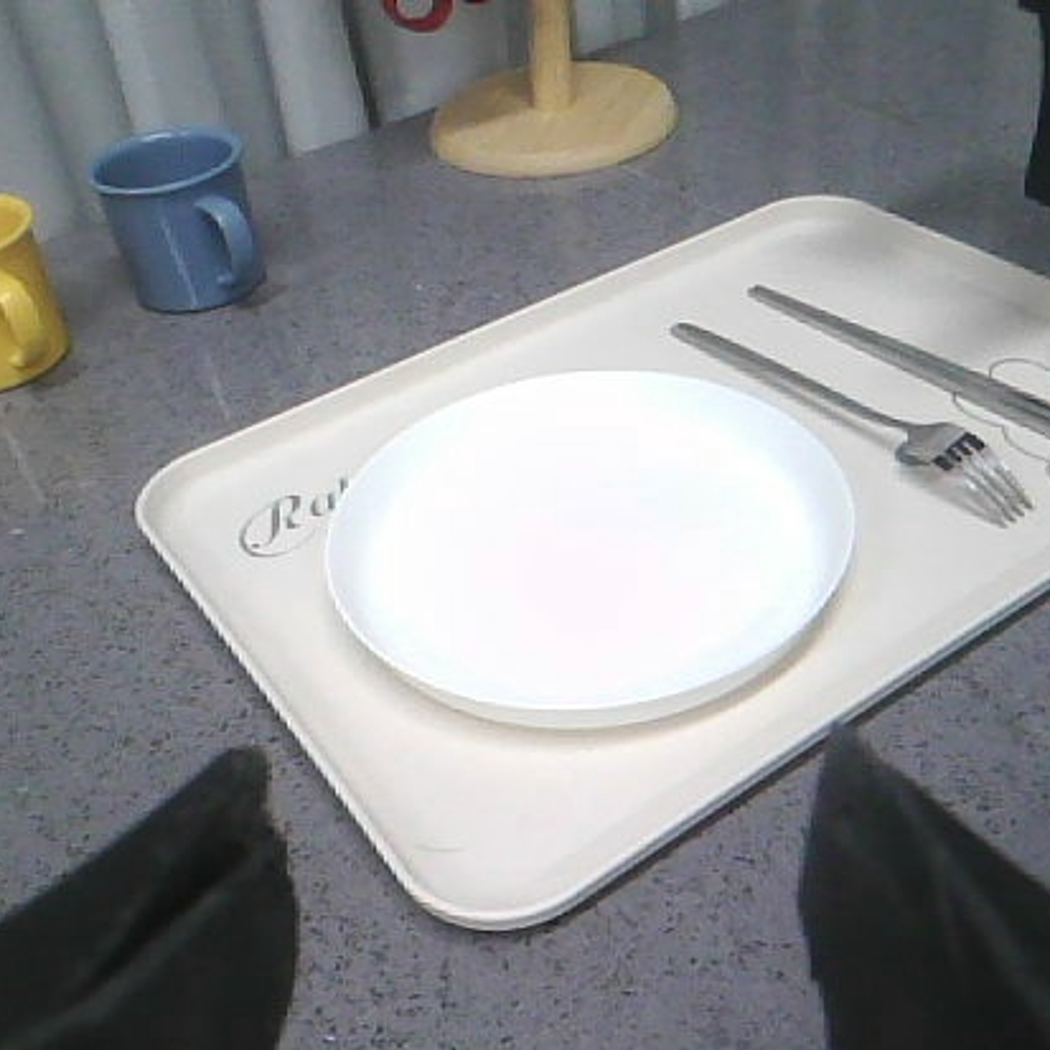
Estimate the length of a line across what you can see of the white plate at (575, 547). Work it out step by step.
Physical size ≈ 18.0 cm
Edges: (326, 549), (850, 549)
Size in pixels = 850 - 326 = 524 px
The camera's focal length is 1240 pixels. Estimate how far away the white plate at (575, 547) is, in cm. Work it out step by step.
Depth = focal length · physical size / size in pixels = 1240 · 18.0 / 524 = 42.6 cm
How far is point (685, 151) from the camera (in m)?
0.722
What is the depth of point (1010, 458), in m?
0.469
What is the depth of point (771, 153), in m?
0.706
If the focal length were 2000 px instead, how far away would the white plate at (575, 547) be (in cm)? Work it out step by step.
Depth = focal length · physical size / size in pixels = 2000 · 18.0 / 524 = 68.7 cm
